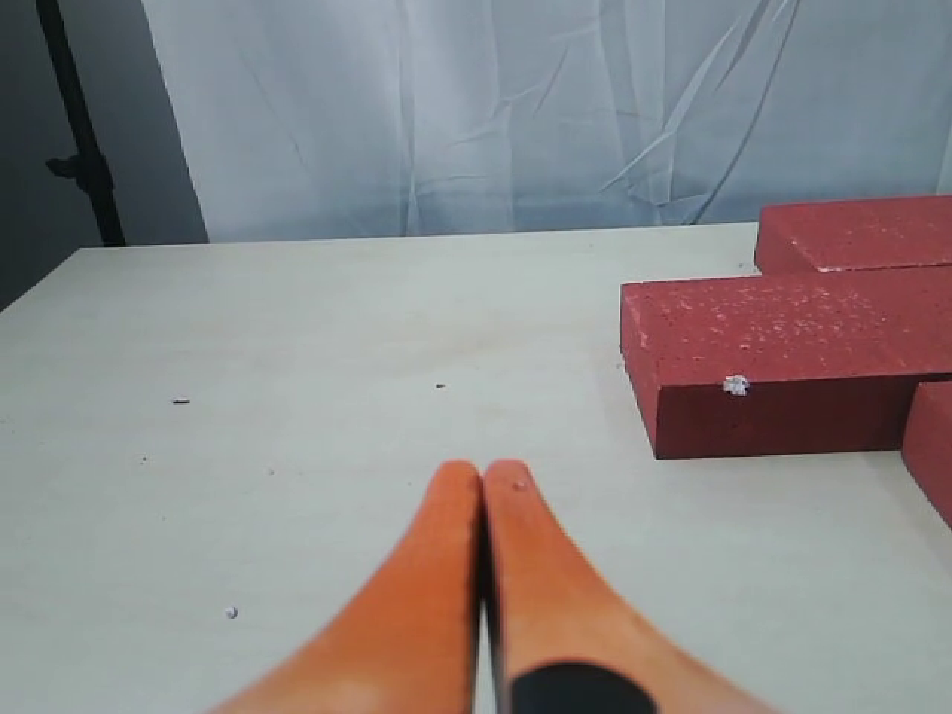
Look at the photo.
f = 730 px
[request] from the fingertips, is the brick located at 835,350 under 200 millimetres away
Options: Yes | No
[reply] No
